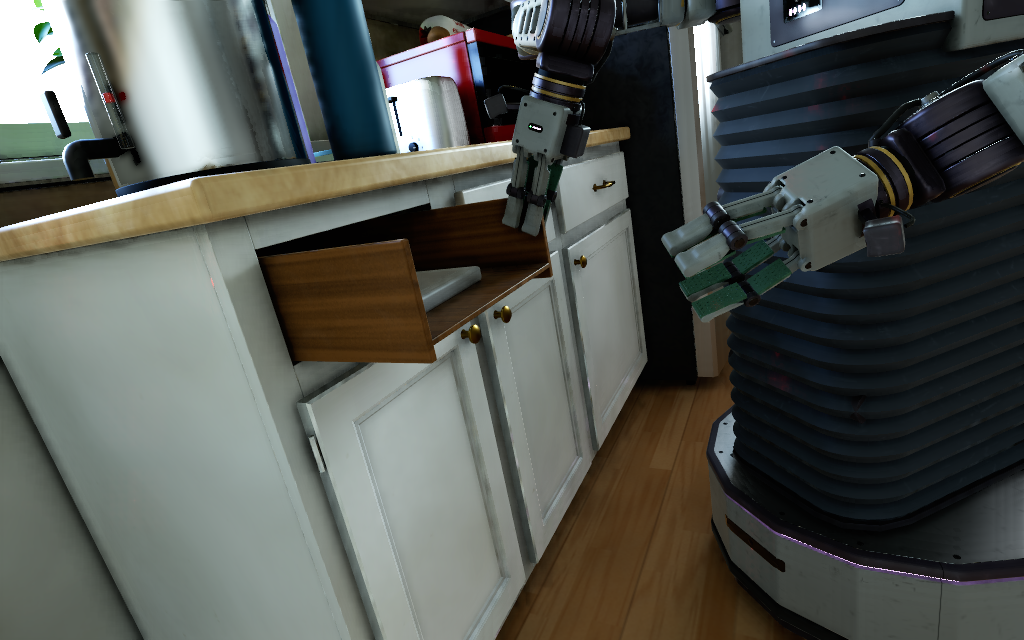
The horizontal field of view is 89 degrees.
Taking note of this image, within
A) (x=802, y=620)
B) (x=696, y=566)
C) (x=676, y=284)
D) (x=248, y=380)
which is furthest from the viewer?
(x=676, y=284)

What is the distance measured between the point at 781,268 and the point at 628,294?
3.948 feet

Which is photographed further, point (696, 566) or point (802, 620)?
point (696, 566)

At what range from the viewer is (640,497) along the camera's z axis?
134.4 centimetres

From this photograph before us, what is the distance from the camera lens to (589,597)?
3.530 feet

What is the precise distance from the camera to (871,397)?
2.384 ft

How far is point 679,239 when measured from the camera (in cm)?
46.3

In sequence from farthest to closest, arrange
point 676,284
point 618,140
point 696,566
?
point 676,284
point 618,140
point 696,566

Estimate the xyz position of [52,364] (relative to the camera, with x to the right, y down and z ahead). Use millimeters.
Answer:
(-635, 62, 718)

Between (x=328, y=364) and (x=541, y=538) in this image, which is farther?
(x=541, y=538)

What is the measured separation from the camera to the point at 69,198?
33.63 inches

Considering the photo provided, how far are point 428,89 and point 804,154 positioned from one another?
0.802 metres

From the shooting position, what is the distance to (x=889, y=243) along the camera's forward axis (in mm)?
387

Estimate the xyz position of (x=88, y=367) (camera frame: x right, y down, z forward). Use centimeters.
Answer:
(-54.9, 6.2, 67.3)

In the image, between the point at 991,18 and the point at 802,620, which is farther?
the point at 802,620

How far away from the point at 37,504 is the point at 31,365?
24.8cm

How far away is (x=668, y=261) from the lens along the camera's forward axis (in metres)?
1.736

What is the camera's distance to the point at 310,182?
0.528m

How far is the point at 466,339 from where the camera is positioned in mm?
814

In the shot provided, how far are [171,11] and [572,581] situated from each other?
1155 millimetres

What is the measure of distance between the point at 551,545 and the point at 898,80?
1.093m

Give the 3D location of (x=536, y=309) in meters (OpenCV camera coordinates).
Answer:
(0.050, -0.021, 1.063)

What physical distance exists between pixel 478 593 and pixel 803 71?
88.6 cm
